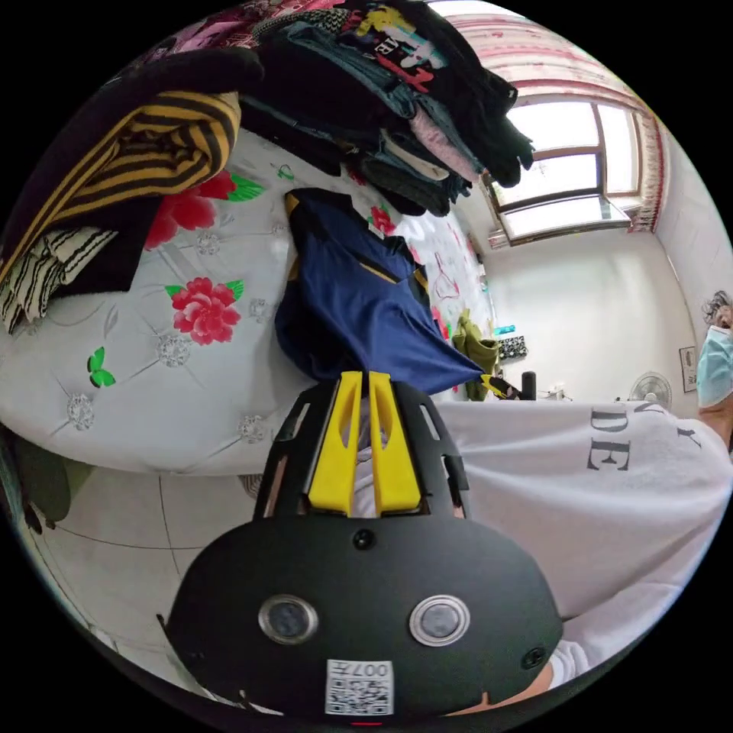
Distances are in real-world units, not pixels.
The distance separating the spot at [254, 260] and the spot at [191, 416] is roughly 21 centimeters.
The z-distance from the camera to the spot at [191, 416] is 16 centimeters.
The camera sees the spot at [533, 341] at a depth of 181 centimeters.
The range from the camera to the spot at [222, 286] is 21 centimeters.
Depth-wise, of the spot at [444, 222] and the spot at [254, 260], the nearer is the spot at [254, 260].
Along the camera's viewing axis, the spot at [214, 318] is 20 centimeters out.
